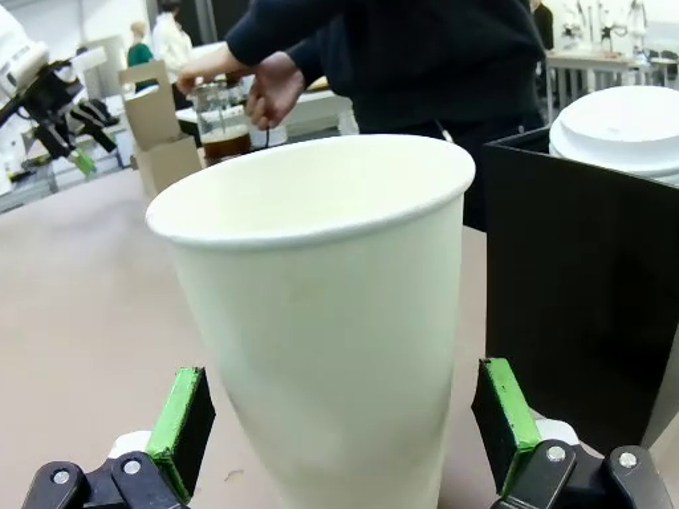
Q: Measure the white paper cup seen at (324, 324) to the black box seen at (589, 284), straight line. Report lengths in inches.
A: about 5.8 inches
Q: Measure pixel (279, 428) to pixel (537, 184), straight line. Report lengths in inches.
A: about 6.0 inches
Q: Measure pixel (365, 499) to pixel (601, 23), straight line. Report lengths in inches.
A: about 236.6 inches
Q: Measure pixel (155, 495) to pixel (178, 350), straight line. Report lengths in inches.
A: about 11.3 inches
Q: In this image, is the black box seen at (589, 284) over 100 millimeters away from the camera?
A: yes
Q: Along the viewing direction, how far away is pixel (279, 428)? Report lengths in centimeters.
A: about 11.7 centimeters
